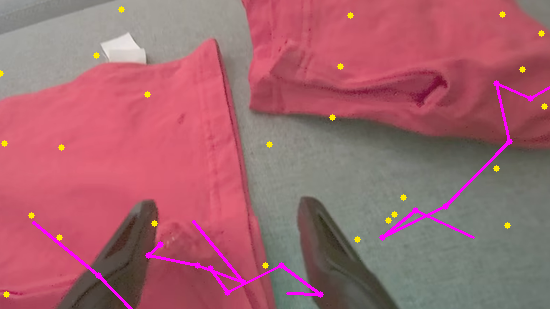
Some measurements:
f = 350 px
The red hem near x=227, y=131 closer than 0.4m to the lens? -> Yes.
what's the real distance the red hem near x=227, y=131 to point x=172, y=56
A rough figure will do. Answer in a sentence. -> The estimated distance from point x=172, y=56 to the red hem near x=227, y=131 is 0.10m.
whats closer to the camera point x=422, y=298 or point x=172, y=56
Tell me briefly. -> Depth-wise, of point x=422, y=298 and point x=172, y=56, the nearer is point x=422, y=298.
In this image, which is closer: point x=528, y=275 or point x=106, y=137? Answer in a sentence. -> Looking at point x=528, y=275 and point x=106, y=137, the camera sits closer to point x=528, y=275.
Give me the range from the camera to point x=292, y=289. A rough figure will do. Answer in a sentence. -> The distance between the camera and point x=292, y=289 comes out to 0.15m.
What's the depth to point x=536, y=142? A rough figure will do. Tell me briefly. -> From the lens, point x=536, y=142 is about 0.18m away.
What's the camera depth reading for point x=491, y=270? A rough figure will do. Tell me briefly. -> The camera is separated from point x=491, y=270 by 0.15m.
